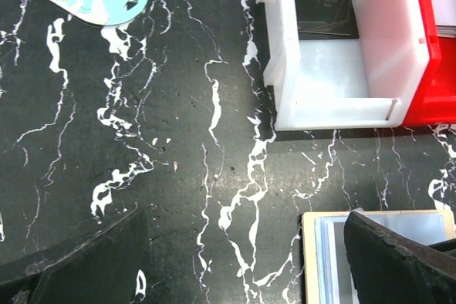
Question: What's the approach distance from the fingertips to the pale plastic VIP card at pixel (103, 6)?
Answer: 23.7 centimetres

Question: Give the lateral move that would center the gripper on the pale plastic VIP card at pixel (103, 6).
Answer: 13.2 centimetres left

